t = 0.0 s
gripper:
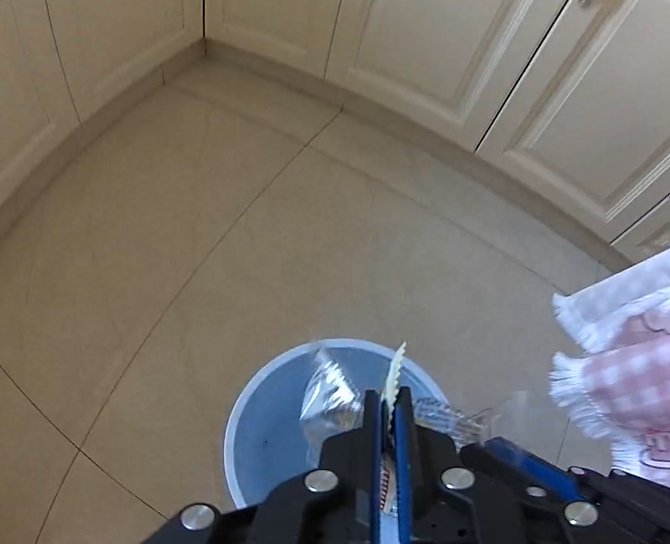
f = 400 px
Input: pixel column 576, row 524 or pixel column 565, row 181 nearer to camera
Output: Pixel column 576, row 524.
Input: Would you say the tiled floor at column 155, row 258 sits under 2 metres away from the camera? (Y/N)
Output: Y.
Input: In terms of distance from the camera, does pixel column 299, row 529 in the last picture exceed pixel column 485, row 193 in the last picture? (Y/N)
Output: N.
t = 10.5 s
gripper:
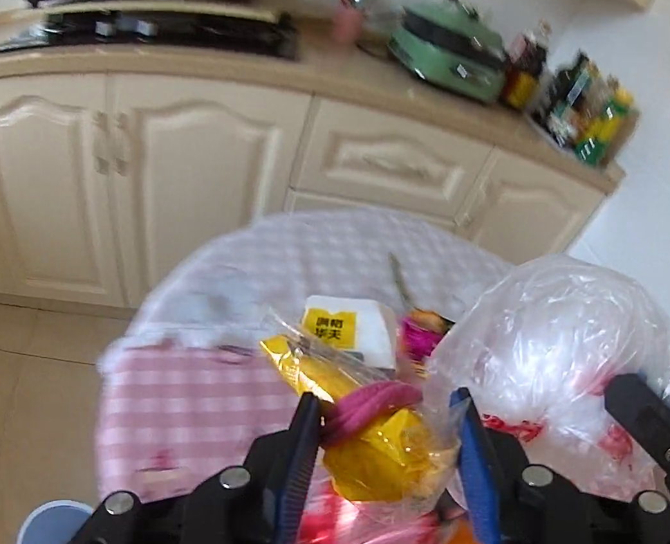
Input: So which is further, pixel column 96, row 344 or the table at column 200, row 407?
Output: Pixel column 96, row 344.
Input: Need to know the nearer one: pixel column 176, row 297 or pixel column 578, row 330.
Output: Pixel column 578, row 330.
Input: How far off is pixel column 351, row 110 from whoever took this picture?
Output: 0.717 metres.
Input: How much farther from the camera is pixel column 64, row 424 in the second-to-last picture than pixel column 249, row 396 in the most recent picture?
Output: 0.244 metres.
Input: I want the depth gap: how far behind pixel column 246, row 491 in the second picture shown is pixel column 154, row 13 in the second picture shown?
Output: 0.572 metres.
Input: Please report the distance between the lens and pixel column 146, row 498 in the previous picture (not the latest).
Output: 0.508 metres.
